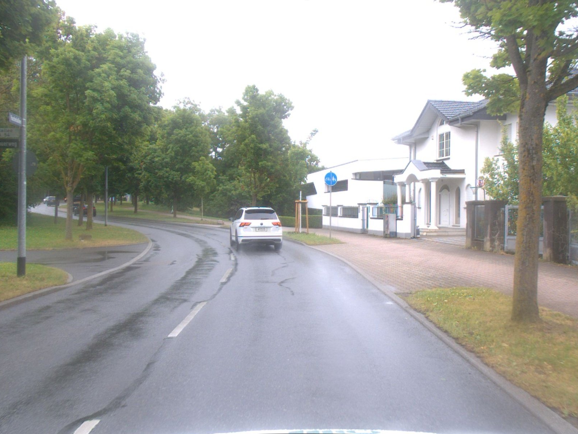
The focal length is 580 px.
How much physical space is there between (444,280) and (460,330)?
4.98 metres

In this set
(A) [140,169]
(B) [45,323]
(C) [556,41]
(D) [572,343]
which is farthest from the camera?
(A) [140,169]

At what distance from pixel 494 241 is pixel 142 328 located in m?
13.5

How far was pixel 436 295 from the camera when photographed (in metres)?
9.92

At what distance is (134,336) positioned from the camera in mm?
7255

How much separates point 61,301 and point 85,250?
12.7 m

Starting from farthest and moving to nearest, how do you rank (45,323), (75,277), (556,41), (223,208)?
(223,208), (75,277), (45,323), (556,41)

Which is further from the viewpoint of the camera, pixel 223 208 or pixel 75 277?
pixel 223 208

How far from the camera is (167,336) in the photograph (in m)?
7.13

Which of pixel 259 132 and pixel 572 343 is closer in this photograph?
pixel 572 343

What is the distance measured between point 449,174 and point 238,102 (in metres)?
16.2

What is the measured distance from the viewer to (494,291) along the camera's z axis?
10.1 metres

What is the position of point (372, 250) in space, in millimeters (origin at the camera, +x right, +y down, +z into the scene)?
(2898, 1103, 20170)

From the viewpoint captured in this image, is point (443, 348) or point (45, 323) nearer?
point (443, 348)

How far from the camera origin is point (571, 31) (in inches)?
241

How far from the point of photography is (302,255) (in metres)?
19.3

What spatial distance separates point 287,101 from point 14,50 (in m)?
31.5

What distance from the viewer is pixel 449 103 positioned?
3497 cm

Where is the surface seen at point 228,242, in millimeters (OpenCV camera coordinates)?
(-2749, 1124, 26661)

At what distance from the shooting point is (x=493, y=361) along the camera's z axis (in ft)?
19.2

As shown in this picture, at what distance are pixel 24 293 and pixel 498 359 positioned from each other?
8422 millimetres

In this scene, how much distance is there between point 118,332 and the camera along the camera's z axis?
7590 millimetres

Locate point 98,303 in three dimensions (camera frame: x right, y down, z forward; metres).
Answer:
(-3.18, 1.38, 9.86)
